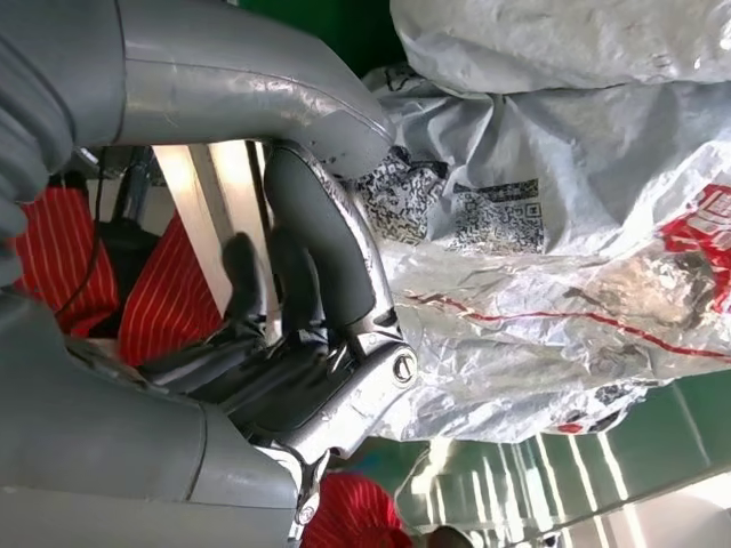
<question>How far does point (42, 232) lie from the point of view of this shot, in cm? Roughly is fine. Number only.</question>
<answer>54</answer>
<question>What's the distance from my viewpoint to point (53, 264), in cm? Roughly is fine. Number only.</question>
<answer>55</answer>
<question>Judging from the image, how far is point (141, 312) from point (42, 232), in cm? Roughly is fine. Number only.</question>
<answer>15</answer>
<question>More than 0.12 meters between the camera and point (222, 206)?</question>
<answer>yes</answer>
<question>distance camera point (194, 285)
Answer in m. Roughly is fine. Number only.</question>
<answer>0.65</answer>
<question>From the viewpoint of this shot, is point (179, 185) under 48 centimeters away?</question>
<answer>yes</answer>
